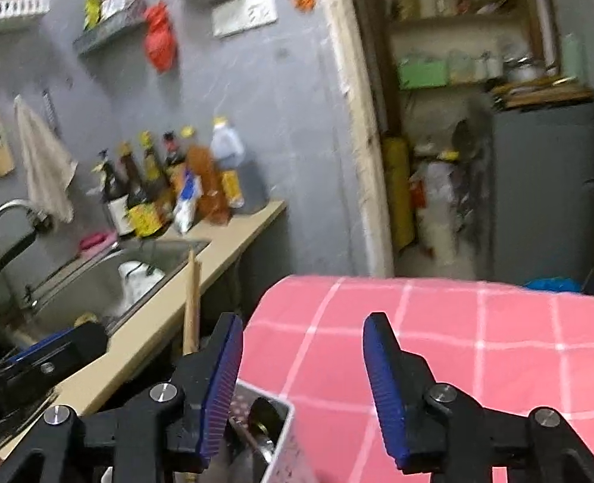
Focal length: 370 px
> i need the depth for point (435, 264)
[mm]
roughly 1819 millimeters
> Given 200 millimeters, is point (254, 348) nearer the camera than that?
no
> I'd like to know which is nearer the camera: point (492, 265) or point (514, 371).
point (514, 371)
